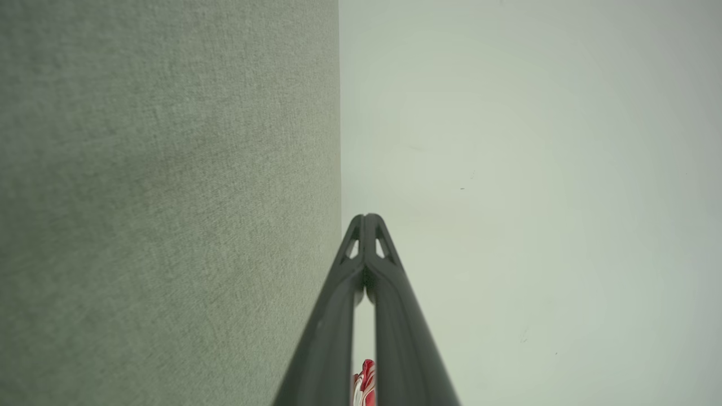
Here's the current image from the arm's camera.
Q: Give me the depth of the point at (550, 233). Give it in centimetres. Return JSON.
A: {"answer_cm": 41.2}
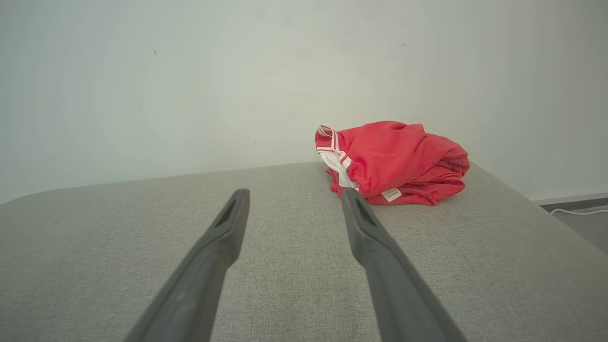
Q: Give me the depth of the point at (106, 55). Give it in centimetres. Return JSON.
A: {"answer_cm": 50.1}
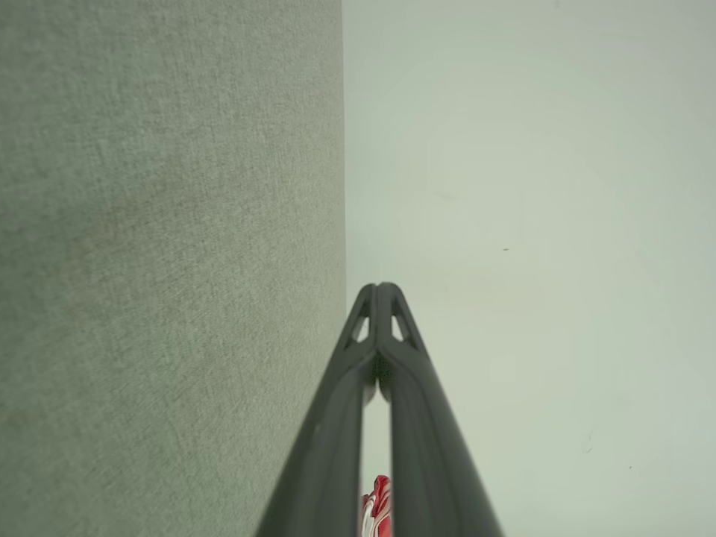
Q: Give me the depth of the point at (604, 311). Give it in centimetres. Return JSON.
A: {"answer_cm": 38.9}
